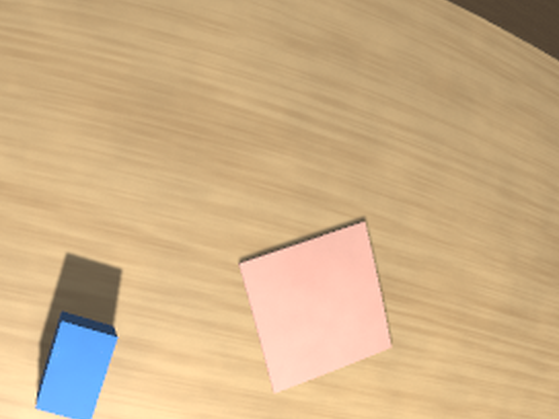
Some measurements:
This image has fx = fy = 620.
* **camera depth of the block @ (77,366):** 388 millimeters.
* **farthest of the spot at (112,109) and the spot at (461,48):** The spot at (461,48).
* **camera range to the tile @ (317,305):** 478 millimeters.
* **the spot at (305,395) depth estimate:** 483 millimeters.
